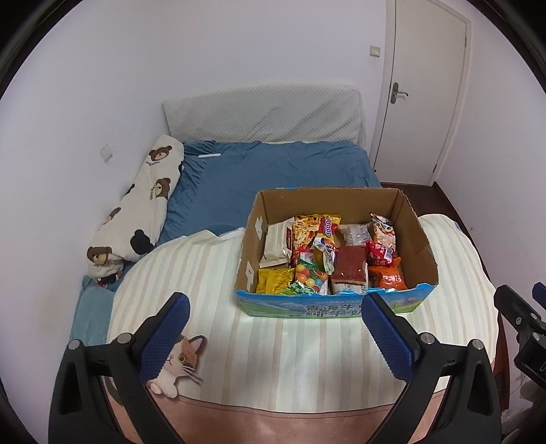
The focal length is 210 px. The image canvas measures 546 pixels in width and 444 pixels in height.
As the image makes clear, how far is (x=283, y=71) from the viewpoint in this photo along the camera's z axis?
47.96 inches

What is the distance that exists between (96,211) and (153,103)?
99.3 centimetres

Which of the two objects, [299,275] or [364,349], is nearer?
[364,349]

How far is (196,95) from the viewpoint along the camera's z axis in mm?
1315

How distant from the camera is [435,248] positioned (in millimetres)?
373

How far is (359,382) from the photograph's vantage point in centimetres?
25.3

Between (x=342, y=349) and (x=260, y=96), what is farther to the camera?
(x=260, y=96)

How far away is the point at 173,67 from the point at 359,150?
1.634 metres

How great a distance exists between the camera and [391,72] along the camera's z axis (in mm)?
1081

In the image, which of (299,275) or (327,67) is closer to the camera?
(299,275)

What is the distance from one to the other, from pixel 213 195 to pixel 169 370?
3.417 ft

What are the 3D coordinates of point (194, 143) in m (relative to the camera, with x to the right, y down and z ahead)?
(-0.653, -0.710, 1.497)

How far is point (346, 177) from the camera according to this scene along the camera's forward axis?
1.252 meters

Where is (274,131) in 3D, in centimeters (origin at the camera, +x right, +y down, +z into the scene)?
(-0.6, -79.8, 153.3)

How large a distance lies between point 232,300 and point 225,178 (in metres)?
1.048

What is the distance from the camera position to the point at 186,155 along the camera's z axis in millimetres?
1445

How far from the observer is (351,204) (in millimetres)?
465

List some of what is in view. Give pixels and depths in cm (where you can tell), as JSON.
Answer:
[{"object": "striped blanket", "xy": [307, 358], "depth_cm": 29.8}, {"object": "bed", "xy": [273, 178], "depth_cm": 127.8}, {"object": "white wall", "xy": [204, 51]}]
